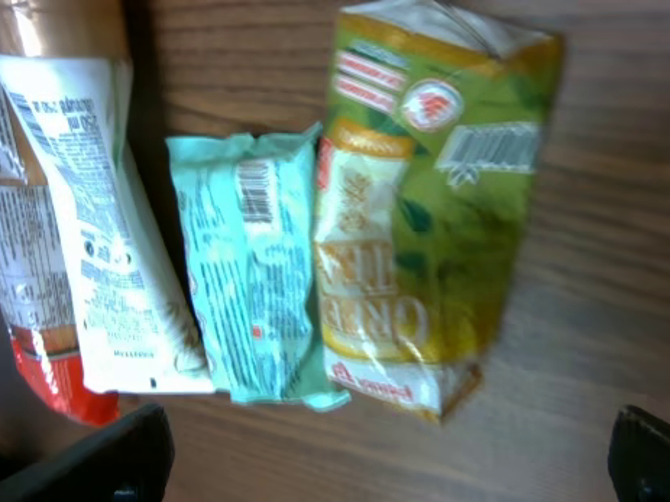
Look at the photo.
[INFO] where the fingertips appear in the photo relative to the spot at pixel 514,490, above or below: above
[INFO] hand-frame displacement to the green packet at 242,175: left 58 mm, up 24 mm, forward 110 mm
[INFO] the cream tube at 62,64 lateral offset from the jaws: left 122 mm
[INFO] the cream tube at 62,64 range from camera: 174 mm
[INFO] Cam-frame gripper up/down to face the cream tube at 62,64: up
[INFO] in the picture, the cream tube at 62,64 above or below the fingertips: above
